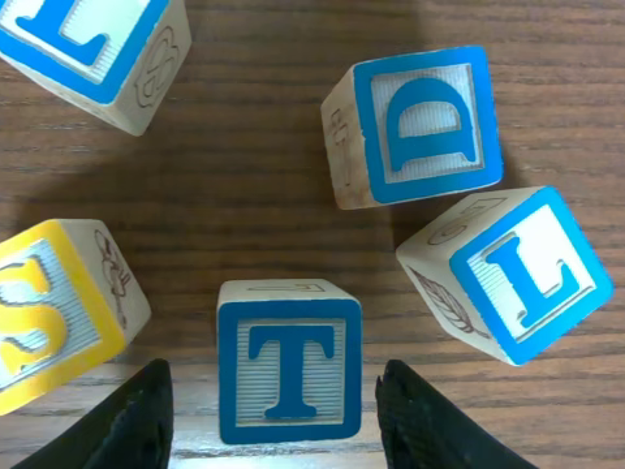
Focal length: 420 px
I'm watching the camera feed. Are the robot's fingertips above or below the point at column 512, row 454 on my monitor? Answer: above
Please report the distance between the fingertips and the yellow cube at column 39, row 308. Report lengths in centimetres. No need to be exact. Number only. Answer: 5
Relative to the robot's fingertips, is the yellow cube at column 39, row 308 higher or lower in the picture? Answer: higher
